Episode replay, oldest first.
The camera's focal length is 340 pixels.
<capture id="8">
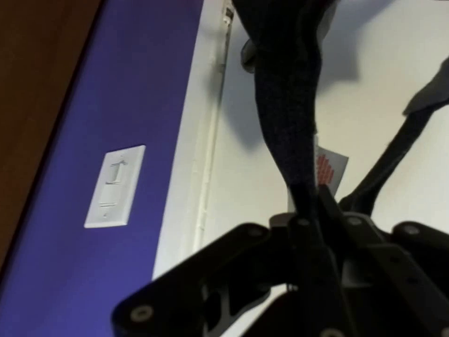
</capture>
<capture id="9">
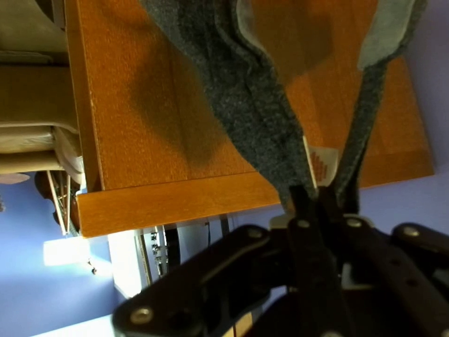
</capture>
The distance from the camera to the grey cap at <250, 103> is 6.5 inches.
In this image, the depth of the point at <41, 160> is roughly 127.8 inches.
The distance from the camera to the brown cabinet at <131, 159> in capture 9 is 10.9 inches.
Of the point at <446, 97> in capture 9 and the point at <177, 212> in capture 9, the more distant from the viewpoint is the point at <446, 97> in capture 9.
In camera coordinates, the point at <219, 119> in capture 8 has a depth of 18.7 inches.
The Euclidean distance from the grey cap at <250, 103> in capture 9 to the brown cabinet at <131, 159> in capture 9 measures 5.7 inches.
